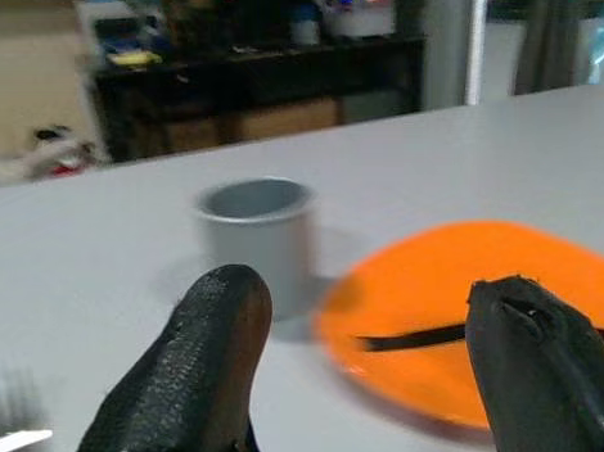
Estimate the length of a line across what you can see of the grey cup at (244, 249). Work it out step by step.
True span ≈ 7.3 cm
Edge pixels: (206, 252), (314, 246)
Span in pixels = sqrt((314 - 206)^2 + (252 - 246)^2) = 108 px
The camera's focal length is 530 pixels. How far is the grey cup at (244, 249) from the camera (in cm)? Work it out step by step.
Depth = focal length * true span / span in pixels = 530 * 7.3 / 108 = 35.8 cm
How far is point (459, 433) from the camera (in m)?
0.265
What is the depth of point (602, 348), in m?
0.071
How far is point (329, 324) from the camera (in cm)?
33.4
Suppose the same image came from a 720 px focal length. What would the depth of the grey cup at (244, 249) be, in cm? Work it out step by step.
Depth = focal length * true span / span in pixels = 720 * 7.3 / 108 = 48.7 cm
